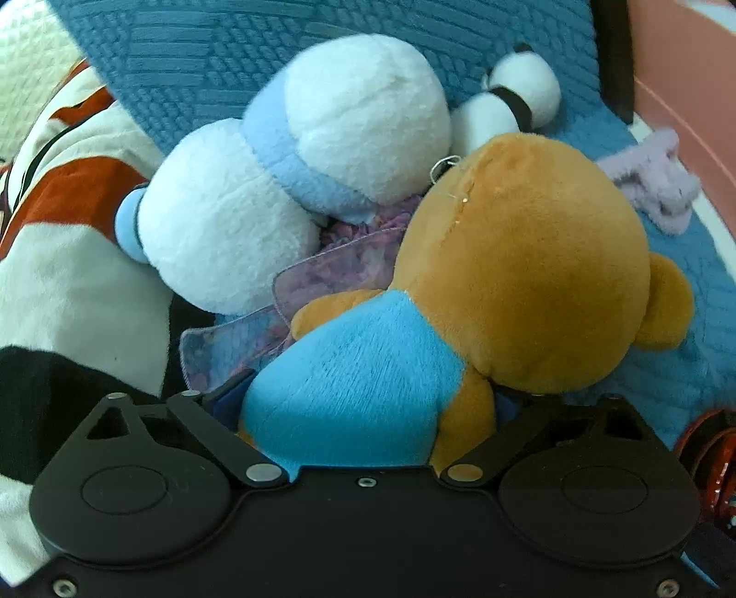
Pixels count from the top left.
- how far is it the small panda plush located at (516,100) to the point at (157,393)
- ~329 mm.
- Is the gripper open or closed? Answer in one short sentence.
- The gripper is open, with its jaws apart.
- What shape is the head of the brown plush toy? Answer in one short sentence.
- The head is rounded, like a ball.
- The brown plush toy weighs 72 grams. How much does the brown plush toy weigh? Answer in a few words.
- 72 grams
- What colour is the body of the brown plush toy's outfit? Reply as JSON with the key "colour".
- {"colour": "blue"}
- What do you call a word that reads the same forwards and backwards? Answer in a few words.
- A palindrome
